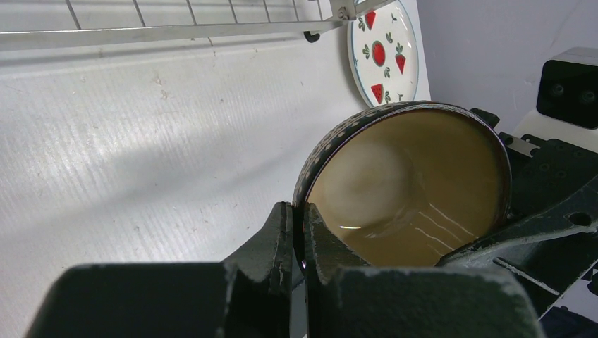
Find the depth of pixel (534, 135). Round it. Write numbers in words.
Twenty-one centimetres.
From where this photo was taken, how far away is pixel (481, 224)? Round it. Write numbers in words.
Seventeen centimetres.
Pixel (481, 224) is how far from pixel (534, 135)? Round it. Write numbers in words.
Ten centimetres.
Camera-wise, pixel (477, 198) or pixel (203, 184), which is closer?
Pixel (477, 198).
